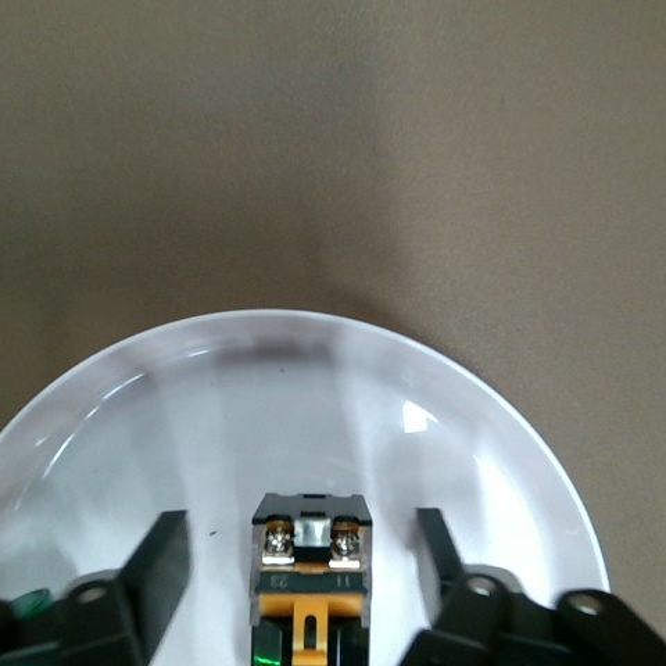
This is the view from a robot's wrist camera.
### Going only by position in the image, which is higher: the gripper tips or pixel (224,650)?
The gripper tips

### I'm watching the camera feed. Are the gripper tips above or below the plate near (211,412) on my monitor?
Below

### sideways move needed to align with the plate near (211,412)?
Left: 1.0 in

